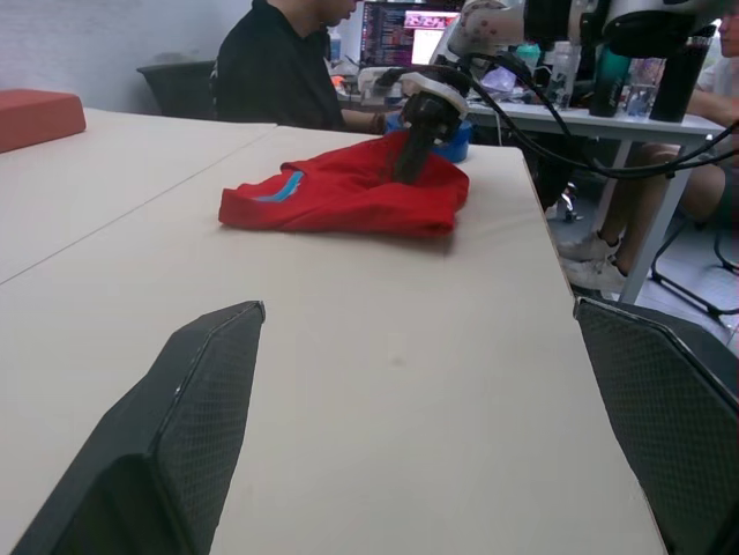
Between the point at column 619, row 110 and the point at column 201, row 219, the lens is nearest to the point at column 201, row 219.
Going straight from the point at column 201, row 219 to the point at column 619, row 110 covers 105.4 centimetres.
In camera coordinates, the point at column 203, row 450 has a depth of 6.7 centimetres.
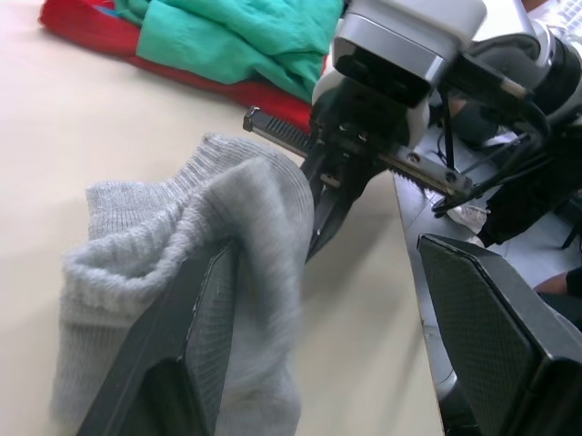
Between the point at column 257, row 39 and the point at column 506, row 40, the lens is nearest to the point at column 506, row 40.
Going straight from the point at column 257, row 39 to the point at column 452, row 265 covers 24.2 centimetres.
In camera coordinates, the point at column 485, row 323 has a depth of 6.8 centimetres.
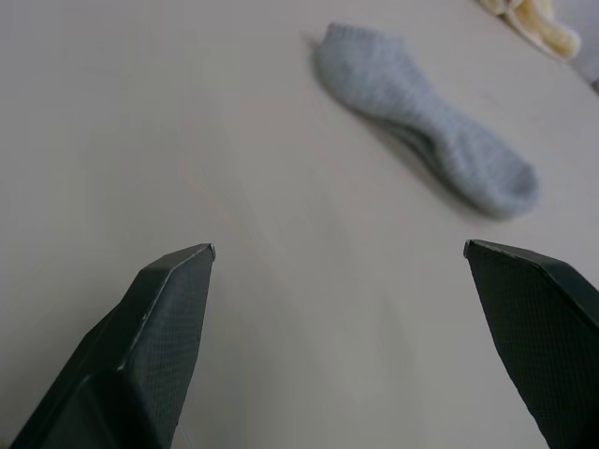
Between the point at column 569, row 296 and the point at column 290, row 273, the lens is nearest to the point at column 569, row 296.
Going straight from the point at column 304, row 238 to the point at column 556, row 354 covers 9.9 centimetres.
In camera coordinates, the point at column 304, row 238 has a depth of 15.3 centimetres.
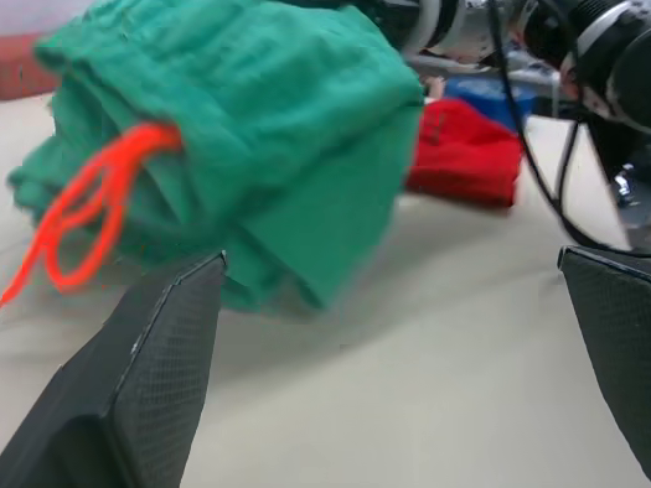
Between the point at column 640, row 11 and the point at column 277, row 224, the lens is nearest to the point at column 277, row 224.
Going straight from the point at column 140, row 68 to the point at column 425, row 192 covers 27.9 centimetres.
In camera coordinates, the point at column 9, row 92 has a depth of 58.2 centimetres.
